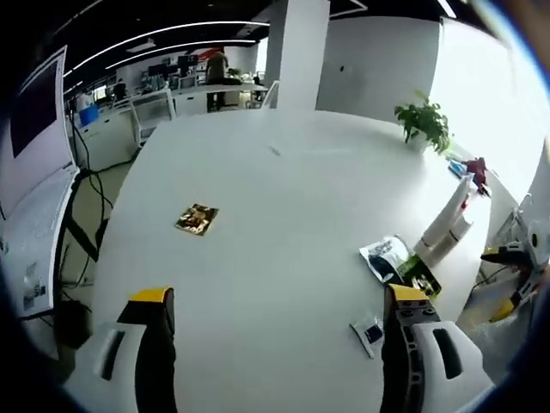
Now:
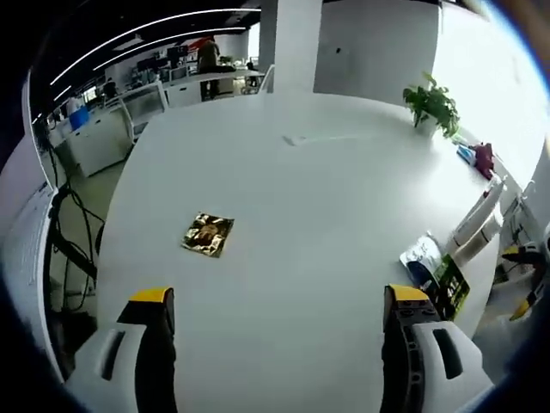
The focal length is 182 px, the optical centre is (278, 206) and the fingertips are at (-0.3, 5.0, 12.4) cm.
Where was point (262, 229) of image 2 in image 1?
[242, 218]
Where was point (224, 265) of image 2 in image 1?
[208, 243]
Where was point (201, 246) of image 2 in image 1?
[190, 227]
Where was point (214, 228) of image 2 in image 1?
[203, 214]
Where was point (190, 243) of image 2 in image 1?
[182, 224]
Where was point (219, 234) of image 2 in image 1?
[206, 219]
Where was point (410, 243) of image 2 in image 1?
[374, 240]
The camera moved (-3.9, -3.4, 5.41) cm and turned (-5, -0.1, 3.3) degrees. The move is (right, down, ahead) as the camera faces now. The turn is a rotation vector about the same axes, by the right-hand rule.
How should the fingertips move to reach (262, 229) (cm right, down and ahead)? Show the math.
Match in image 1: (242, 218)
Lens distortion: small
Without the rotation = (242, 218) rotated by (5, 0.1, -3.3) degrees = (243, 204)
Disparity in y = 204 - 229 = -25 px
Pixels from centre = 204 - 206 = -2 px
Depth = (focal length · move down - pixels from centre · move ahead) / disparity = (182 · (-3.4) - (-2) · 5.41) / (-25) = (-618.8 - (-10.82)) / (-25) = -607.98 / (-25) = 24.3 cm
Right of the camera = (x - centre x) · depth / focal length = (262 - 278) · 24.3 / 182 = -2.1 cm
Down from the camera = (y - centre y) · depth / focal length = (229 - 206) · 24.3 / 182 = 3.1 cm
Offset = (right, down, depth) - fingertips = (-2.1, 3.1, 24.3) - (-0.3, 5.0, 12.4) = (-1.8, -1.9, 11.9) cm
Would closing now pinch that exact spot? no
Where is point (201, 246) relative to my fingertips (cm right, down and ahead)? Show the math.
Match in image 1: (190, 227)
Lens distortion: small
Without the rotation = (190, 227) rotated by (5, 0.1, -3.3) degrees = (192, 216)
Disparity in y = 216 - 246 = -30 px
Pixels from centre = 216 - 206 = 10 px
Depth = (focal length · move down - pixels from centre · move ahead) / disparity = (182 · (-3.4) - 10 · 5.41) / (-30) = (-618.8 - 54.1) / (-30) = -672.9 / (-30) = 22.4 cm
Right of the camera ≈ -10.3 cm
Down from the camera ≈ 5.3 cm
Offset = (right, down, depth) - fingertips = (-10.3, 5.3, 22.4) - (-0.3, 5.0, 12.4) = (-10.0, 0.3, 10.0) cm
Would closing now pinch that exact spot? no
